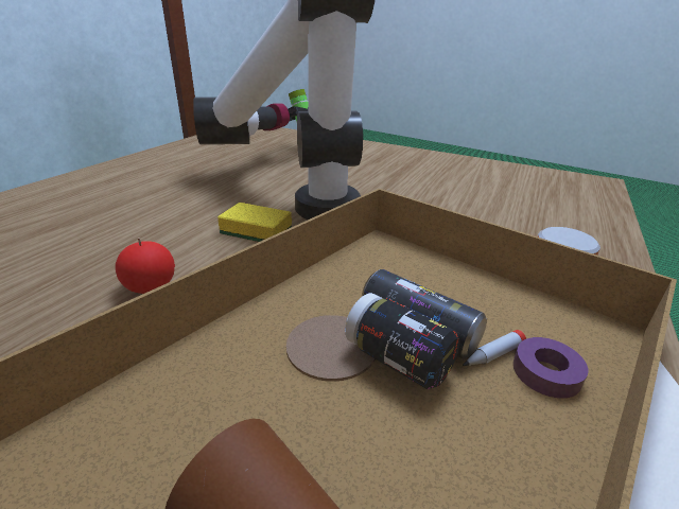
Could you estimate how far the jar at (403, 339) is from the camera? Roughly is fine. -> roughly 38 cm
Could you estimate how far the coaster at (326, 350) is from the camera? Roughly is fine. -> roughly 44 cm
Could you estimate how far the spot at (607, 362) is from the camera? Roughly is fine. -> roughly 44 cm
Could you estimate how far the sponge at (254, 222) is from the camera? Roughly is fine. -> roughly 64 cm
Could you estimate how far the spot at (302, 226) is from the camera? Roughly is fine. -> roughly 55 cm
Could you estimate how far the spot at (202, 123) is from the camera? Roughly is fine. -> roughly 79 cm
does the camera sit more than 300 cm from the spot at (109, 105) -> no
